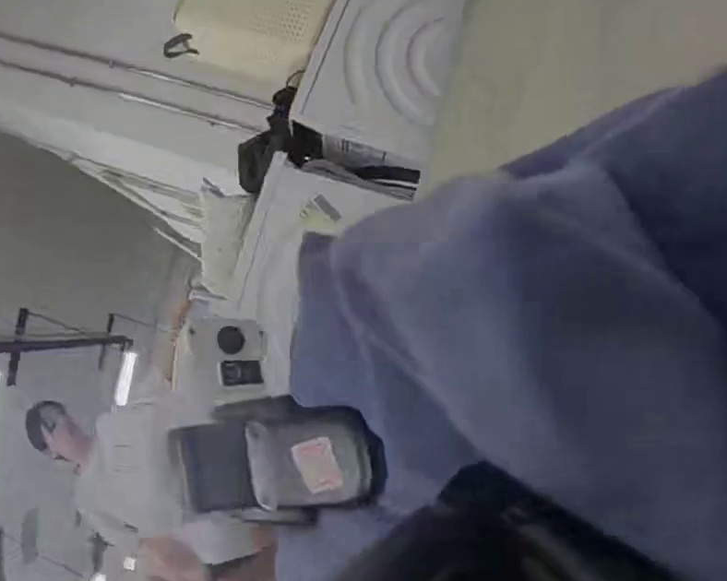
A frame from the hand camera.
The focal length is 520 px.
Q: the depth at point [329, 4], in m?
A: 1.399 m
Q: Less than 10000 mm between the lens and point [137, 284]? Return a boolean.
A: true
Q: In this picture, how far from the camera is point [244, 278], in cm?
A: 117.6 cm
